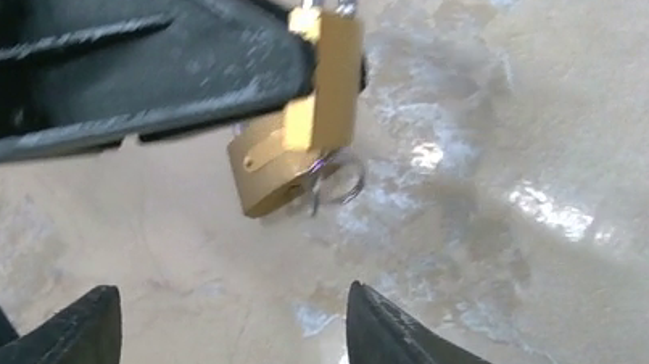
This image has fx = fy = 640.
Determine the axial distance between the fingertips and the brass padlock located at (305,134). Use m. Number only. 0.024
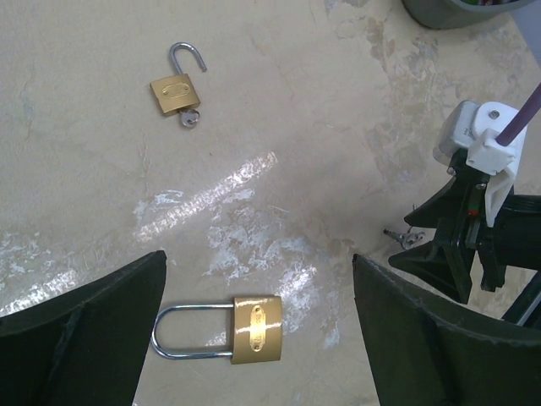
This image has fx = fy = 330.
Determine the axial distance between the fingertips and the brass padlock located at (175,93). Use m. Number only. 0.199
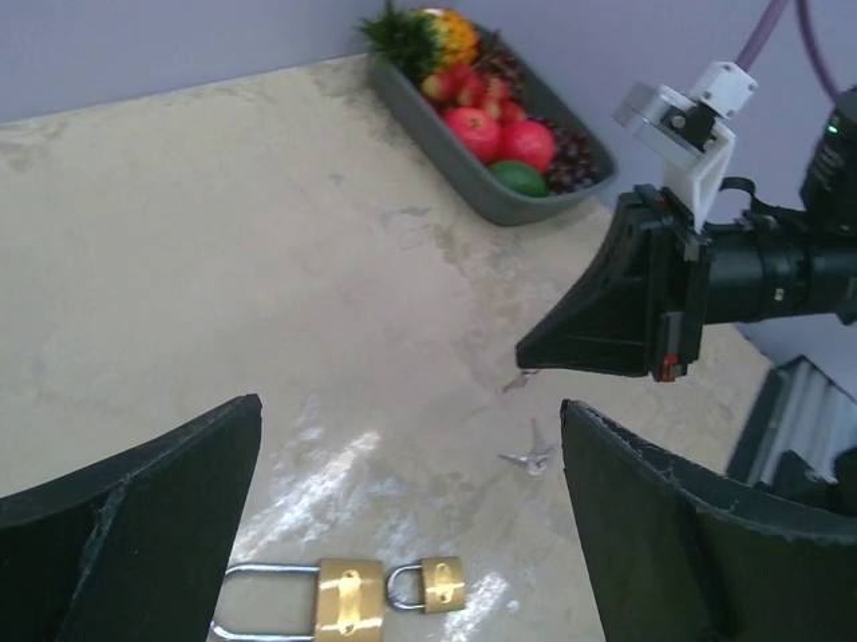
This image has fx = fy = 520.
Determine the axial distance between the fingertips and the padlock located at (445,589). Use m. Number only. 0.026
